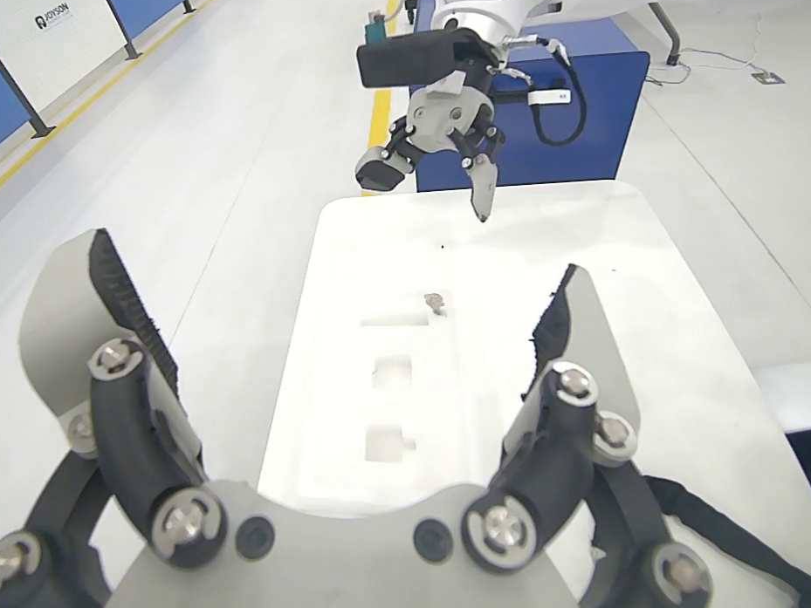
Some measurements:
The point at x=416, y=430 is 2.5 centimetres above the tabletop.
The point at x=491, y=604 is 44.0 centimetres above the tabletop.
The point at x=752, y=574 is 0.0 centimetres above the tabletop.
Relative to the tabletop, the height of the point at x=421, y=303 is 2.5 centimetres.
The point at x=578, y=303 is 42.6 centimetres above the tabletop.
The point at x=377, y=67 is 40.1 centimetres above the tabletop.
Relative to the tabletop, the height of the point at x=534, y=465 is 43.4 centimetres.
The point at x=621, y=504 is 42.5 centimetres above the tabletop.
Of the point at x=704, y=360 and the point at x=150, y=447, the point at x=704, y=360 is lower.
